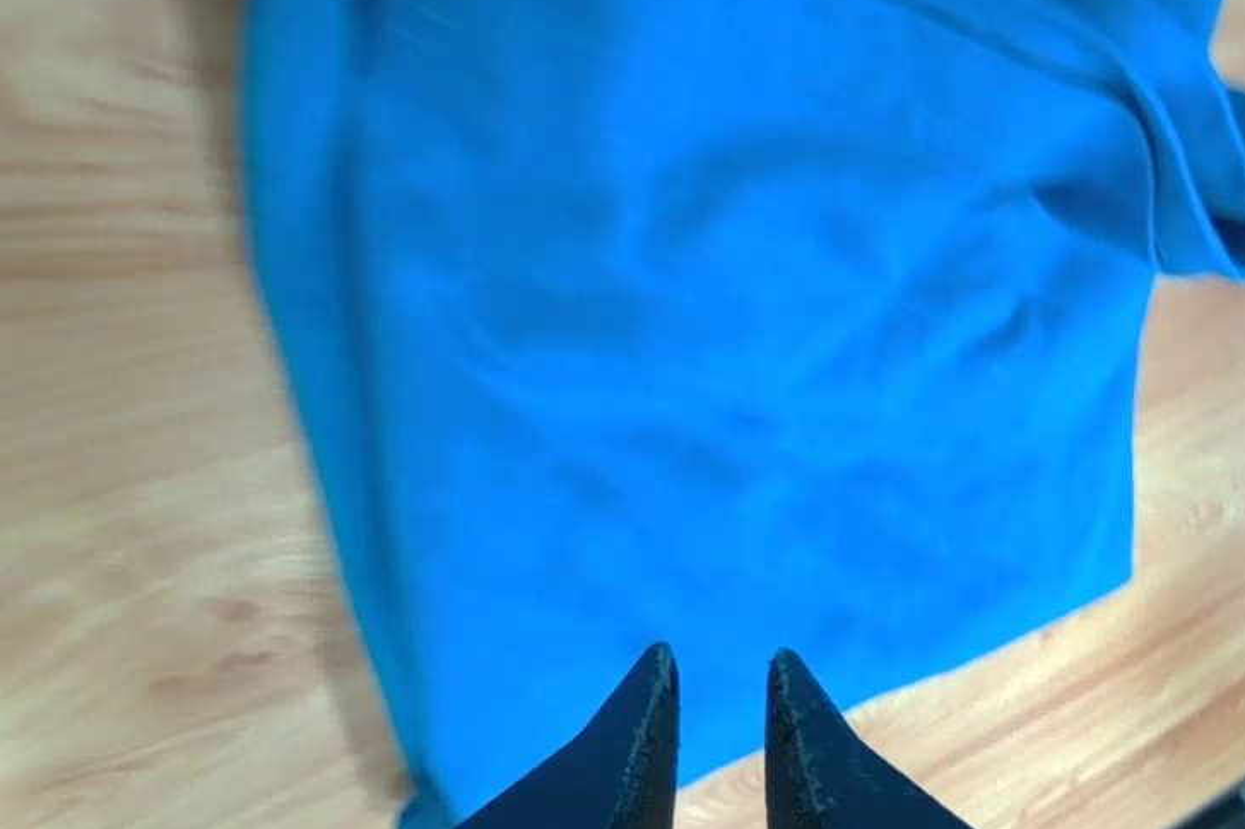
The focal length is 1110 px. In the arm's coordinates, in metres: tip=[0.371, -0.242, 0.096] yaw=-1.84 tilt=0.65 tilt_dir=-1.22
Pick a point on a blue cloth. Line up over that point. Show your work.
Blue cloth: at (736, 182)
Where the gripper would land: (508, 463)
Error right in the picture: about 0.048 m
Error up in the picture: about 0.047 m
Picture right, in the arm's axes = (cos(yaw), sin(yaw)) = (cos(-1.84), sin(-1.84)) = (-0.266, -0.964)
Picture up, in the arm's axes = (-sin(yaw), cos(yaw)) = (0.964, -0.266)
Move = error right * picture right + error up * picture up = 0.048 * (-0.266, -0.964) + 0.047 * (0.964, -0.266) = (0.033, -0.059) m
Goal = tip + move = (0.371, -0.242) + (0.033, -0.059) = (0.404, -0.301) m
Distance to move = sqrt(0.033^2 + (-0.059)^2) = 0.068 m
Lined up to begin with (within 0.02 m)? 0.068 >= 0.02, so no
